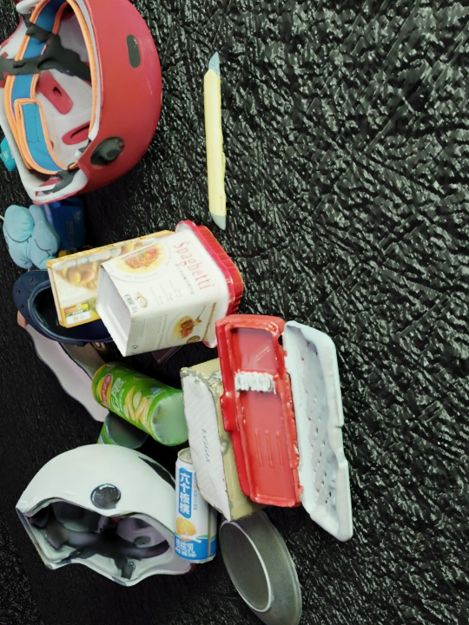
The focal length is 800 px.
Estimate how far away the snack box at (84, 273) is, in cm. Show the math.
Edge pixels: (46, 265), (172, 233)
True size across the line of sight ≈ 14.8 cm
Size in pixels = √((172 − 46)² + (265 − 233)²) = 130 px
Depth = focal length × true size / size in pixels = 800 × 14.8 / 130 = 91.1 cm
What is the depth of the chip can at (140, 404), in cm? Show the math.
Edge pixels: (92, 376), (187, 437)
True size across the line of sight ≈ 15.1 cm
Size in pixels = √((187 − 92)² + (437 − 376)²) = 113 px
Depth = focal length × true size / size in pixels = 800 × 15.1 / 113 = 106.9 cm
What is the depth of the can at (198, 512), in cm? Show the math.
Edge pixels: (189, 447), (187, 561)
True size across the line of sight ≈ 14.2 cm
Size in pixels = √((189 − 187)² + (561 − 447)²) = 114 px
Depth = focal length × true size / size in pixels = 800 × 14.2 / 114 = 99.6 cm
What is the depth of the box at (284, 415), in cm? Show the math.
Edge pixels: (306, 325), (326, 532)
True size across the line of sight ≈ 19.7 cm
Size in pixels = √((326 − 306)² + (532 − 325)²) = 208 px
Depth = focal length × true size / size in pixels = 800 × 19.7 / 208 = 75.8 cm
